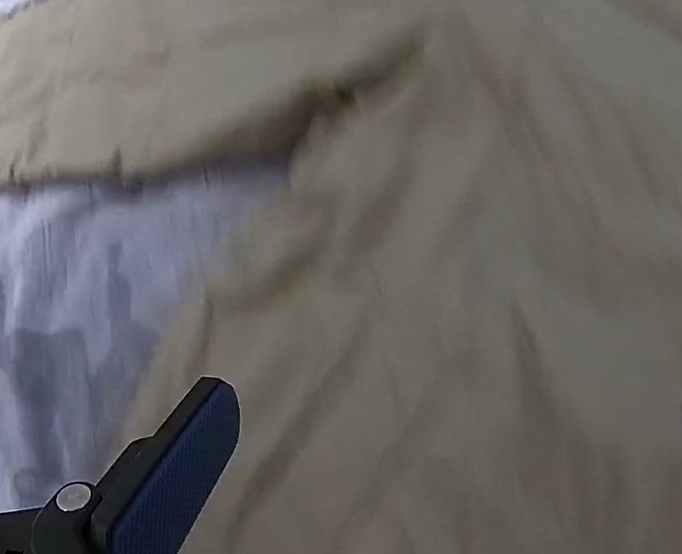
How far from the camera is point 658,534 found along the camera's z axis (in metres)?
0.140

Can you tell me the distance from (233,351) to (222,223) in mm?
76

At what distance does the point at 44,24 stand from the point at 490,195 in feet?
1.103

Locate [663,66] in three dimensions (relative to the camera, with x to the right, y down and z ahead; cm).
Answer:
(11.7, -7.8, 15.8)

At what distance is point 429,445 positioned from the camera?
175 mm

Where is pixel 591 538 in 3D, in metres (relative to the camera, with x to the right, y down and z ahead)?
(0.079, 0.092, 0.149)

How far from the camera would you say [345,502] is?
182mm

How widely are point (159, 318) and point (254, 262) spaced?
82mm

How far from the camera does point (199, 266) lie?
254 mm

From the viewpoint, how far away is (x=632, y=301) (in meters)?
0.157

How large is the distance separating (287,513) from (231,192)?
150 millimetres

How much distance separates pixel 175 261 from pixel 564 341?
0.614 ft

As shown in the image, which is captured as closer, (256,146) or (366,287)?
(366,287)

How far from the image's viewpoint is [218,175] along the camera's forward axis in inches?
10.27

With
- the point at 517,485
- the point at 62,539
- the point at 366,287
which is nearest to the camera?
the point at 62,539

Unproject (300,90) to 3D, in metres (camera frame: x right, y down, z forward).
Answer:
(-0.019, -0.076, 0.209)

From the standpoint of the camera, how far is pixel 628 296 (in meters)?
0.158

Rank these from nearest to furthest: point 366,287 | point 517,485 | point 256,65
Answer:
point 517,485 < point 366,287 < point 256,65

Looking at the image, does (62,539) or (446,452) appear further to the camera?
(446,452)

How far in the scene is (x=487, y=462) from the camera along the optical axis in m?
0.167

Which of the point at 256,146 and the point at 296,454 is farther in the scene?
the point at 256,146

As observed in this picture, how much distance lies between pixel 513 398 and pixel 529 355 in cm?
1.6

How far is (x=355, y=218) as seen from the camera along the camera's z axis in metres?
0.195
